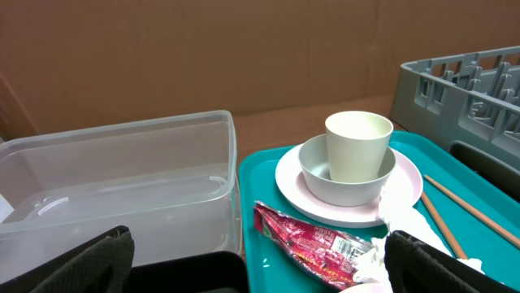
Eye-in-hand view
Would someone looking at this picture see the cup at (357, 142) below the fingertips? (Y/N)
N
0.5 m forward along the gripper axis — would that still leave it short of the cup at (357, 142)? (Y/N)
N
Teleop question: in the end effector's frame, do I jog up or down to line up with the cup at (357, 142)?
down
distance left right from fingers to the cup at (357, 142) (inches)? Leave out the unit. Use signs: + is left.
-4.2
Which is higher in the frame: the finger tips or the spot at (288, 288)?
the finger tips
